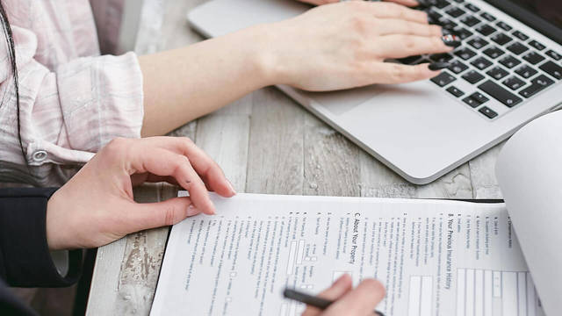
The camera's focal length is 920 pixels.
how long is the laptop key at (500, 93)
I need it in cm. Return JSON.

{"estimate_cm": 4.0}

Tell me the distance from the viewpoint to the laptop key at (500, 93). I need it in cm. Return JSON.

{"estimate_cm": 86.3}

